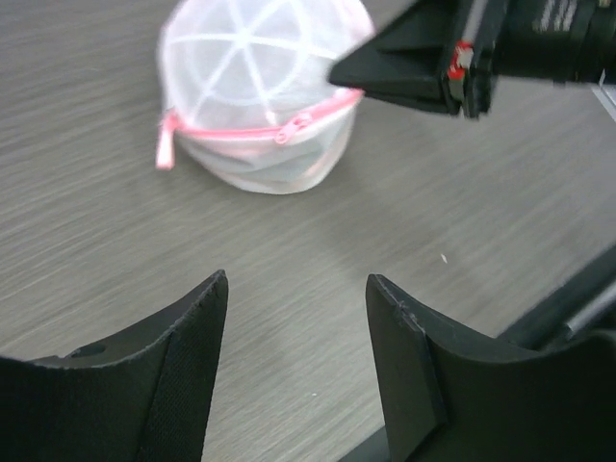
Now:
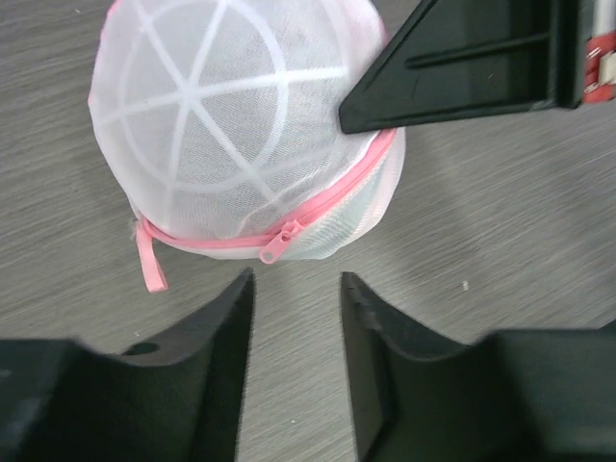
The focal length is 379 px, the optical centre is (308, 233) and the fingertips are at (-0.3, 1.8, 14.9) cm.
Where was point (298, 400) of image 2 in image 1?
[317, 374]
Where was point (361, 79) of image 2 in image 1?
[349, 55]
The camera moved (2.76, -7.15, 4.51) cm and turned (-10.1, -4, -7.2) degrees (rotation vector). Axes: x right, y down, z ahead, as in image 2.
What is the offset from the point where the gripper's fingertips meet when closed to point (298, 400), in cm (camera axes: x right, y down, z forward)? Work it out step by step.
Same point in image 1: (317, 374)
Lens distortion: small
Corrected for the turn = (317, 374) rotated by (10.1, 4, 7.2) degrees = (330, 304)
Shift in y = 304 - 400 = -96 px
Pixels from centre = 304 - 233 = 71 px
Depth = (focal length * move down - pixels from centre * move ahead) / shift = (379 * (-7.15) - 71 * 4.51) / (-96) = (-2709.85 - 320.21) / (-96) = -3030.06 / (-96) = 31.6 cm
Right of the camera: about -0.9 cm
Down from the camera: about 14.1 cm
From the fingertips = (right, down, depth) - fingertips = (-0.9, 14.1, 31.6) - (-0.3, 1.8, 14.9) = (-0.6, 12.3, 16.7) cm
If I closed now, would that point be between the fingertips? no
